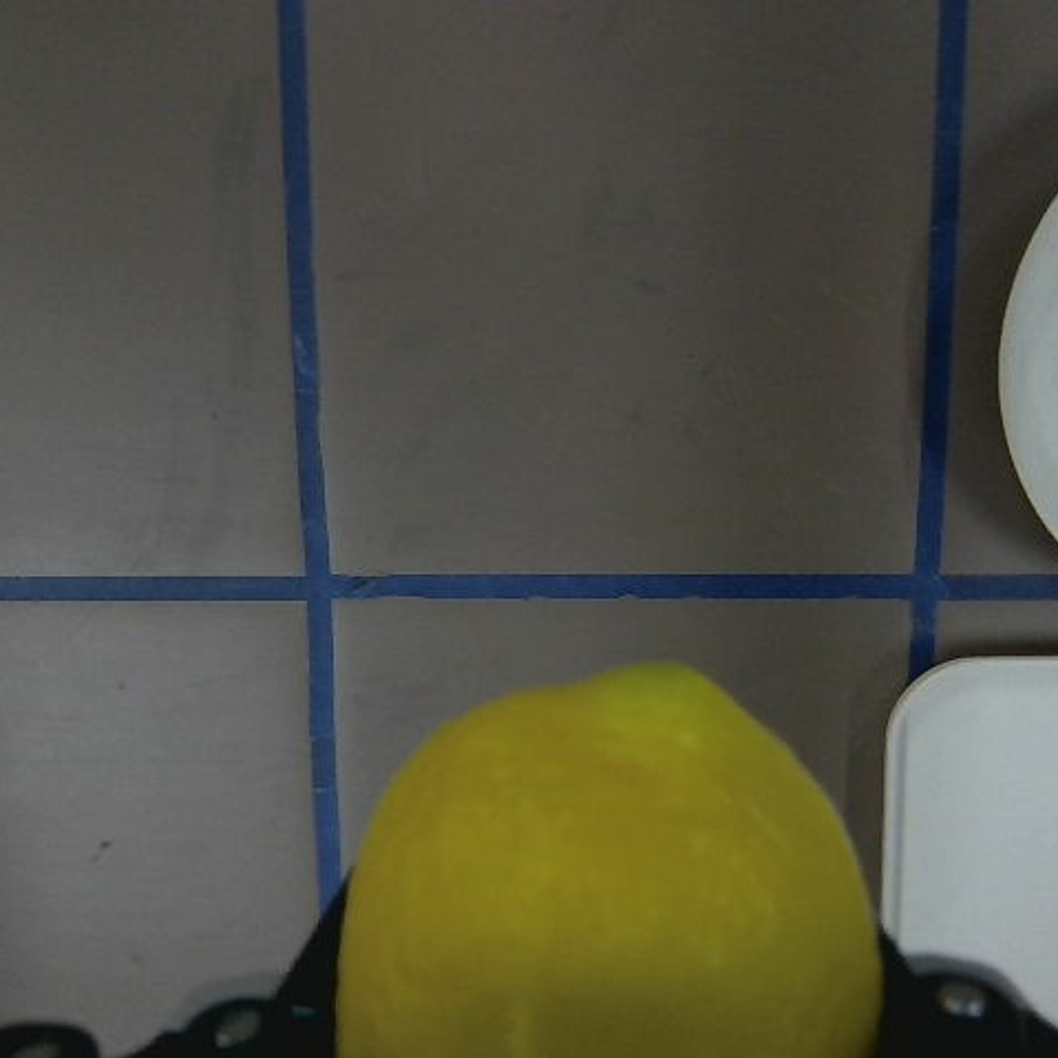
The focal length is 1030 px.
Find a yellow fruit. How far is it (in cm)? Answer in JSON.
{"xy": [604, 871], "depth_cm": 12.0}
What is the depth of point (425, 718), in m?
0.415
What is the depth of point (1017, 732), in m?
0.407
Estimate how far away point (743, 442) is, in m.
0.392
